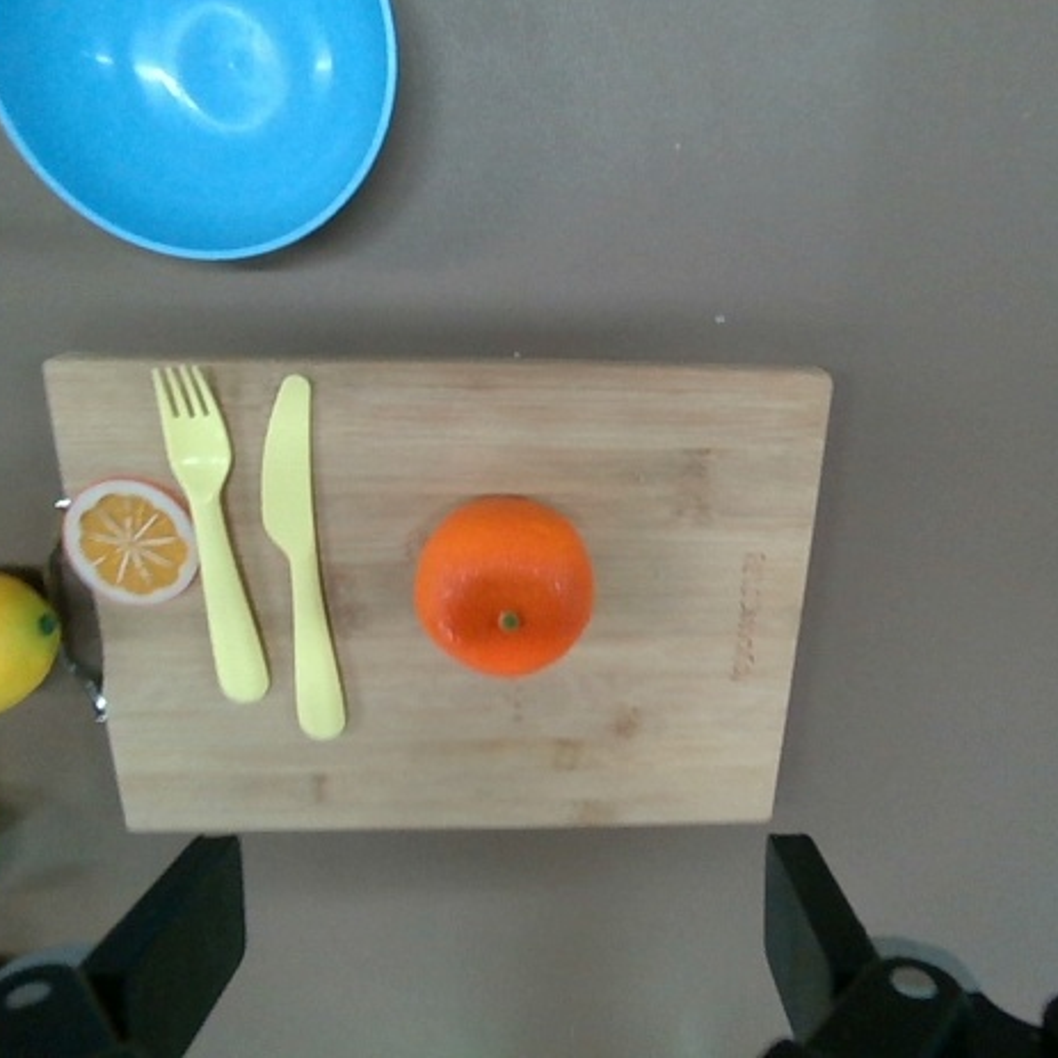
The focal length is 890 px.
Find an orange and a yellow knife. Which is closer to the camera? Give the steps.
Orange: at (506, 579), depth: about 34.9 cm
Yellow knife: at (289, 515), depth: about 38.6 cm
Comparison: 34.9 < 38.6
Closer: orange
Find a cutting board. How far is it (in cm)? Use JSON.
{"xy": [684, 469], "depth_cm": 39.4}
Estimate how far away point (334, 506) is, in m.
0.389
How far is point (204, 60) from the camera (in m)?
0.324
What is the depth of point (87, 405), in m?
0.367
